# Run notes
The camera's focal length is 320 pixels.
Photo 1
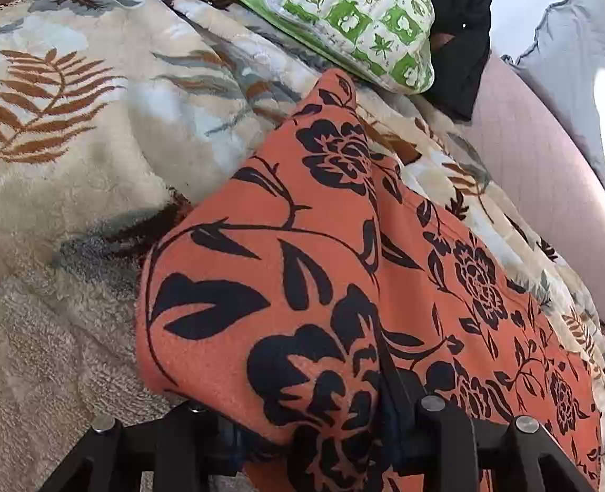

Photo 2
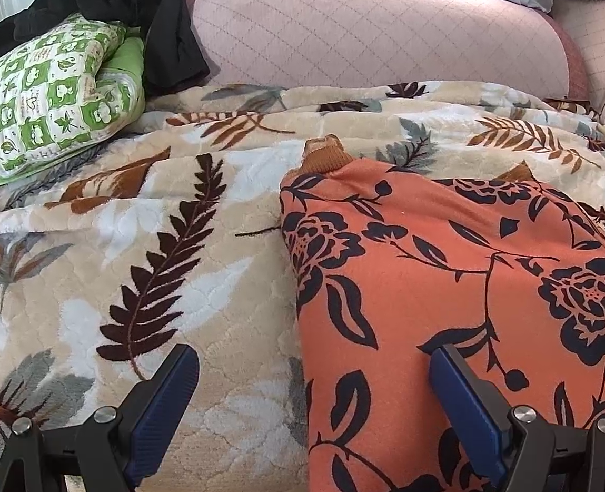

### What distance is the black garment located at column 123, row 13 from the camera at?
13.4 inches.

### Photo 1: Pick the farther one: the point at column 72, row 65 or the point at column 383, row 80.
The point at column 383, row 80.

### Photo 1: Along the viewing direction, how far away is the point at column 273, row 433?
2.8 inches.

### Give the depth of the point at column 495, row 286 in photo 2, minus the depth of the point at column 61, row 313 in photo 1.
1.5 inches.

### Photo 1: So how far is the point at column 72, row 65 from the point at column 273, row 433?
10.1 inches.

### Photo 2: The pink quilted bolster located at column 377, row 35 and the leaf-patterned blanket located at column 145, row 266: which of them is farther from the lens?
The pink quilted bolster.

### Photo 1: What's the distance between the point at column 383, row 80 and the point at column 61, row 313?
14.7 inches.

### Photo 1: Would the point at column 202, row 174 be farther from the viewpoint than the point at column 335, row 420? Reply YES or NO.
YES.

